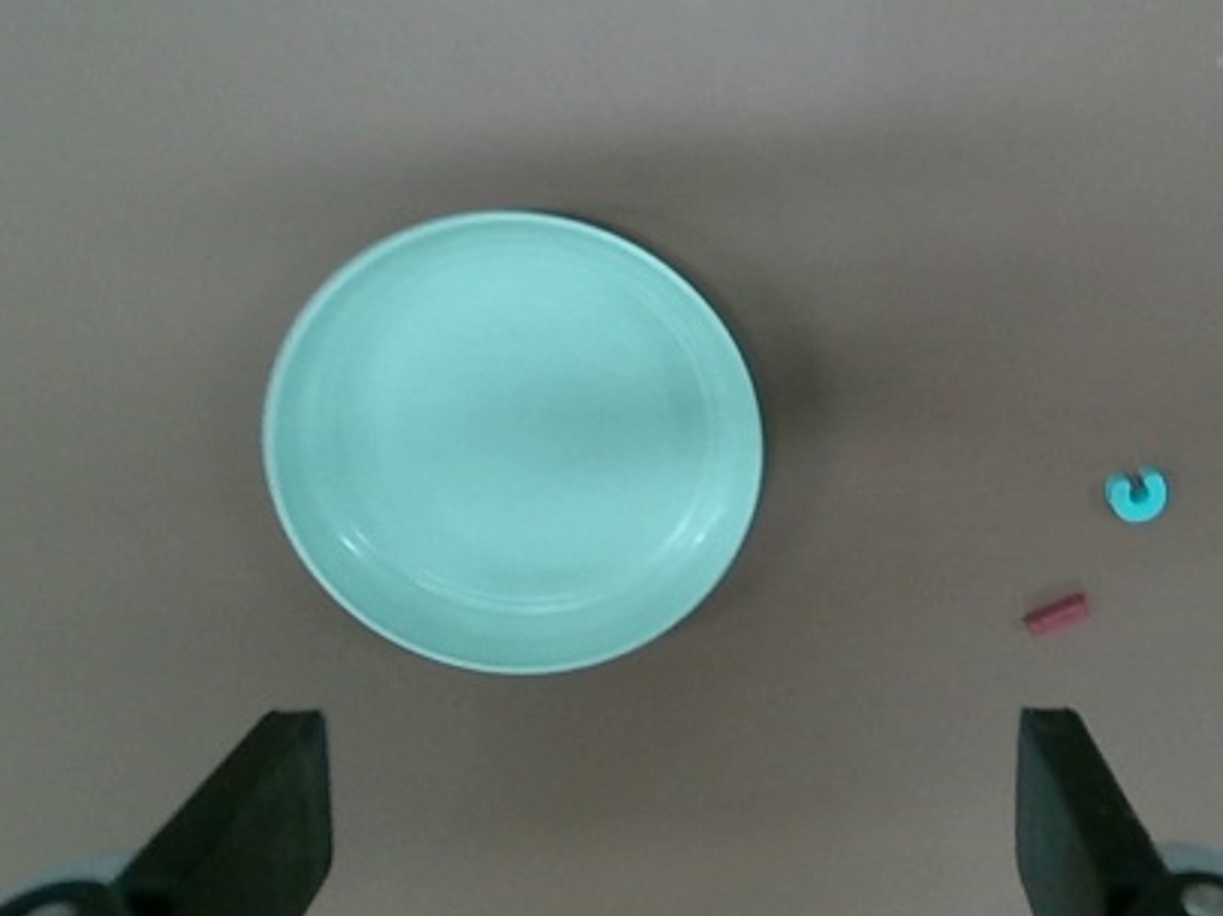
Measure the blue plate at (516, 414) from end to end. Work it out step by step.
True size ≈ 19.9 cm
Opposite edges: (263, 441), (760, 441)
Size in pixels = 760 − 263 = 497 px
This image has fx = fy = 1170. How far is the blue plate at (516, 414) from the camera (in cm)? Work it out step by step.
Depth = focal length × true size ÷ size in pixels = 1170 × 19.9 ÷ 497 = 46.8 cm
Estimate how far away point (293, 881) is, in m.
0.14
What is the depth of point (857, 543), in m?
0.52
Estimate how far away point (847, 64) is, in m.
0.46
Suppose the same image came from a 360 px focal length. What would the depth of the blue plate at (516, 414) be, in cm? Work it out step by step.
Depth = focal length × true size ÷ size in pixels = 360 × 19.9 ÷ 497 = 14.4 cm
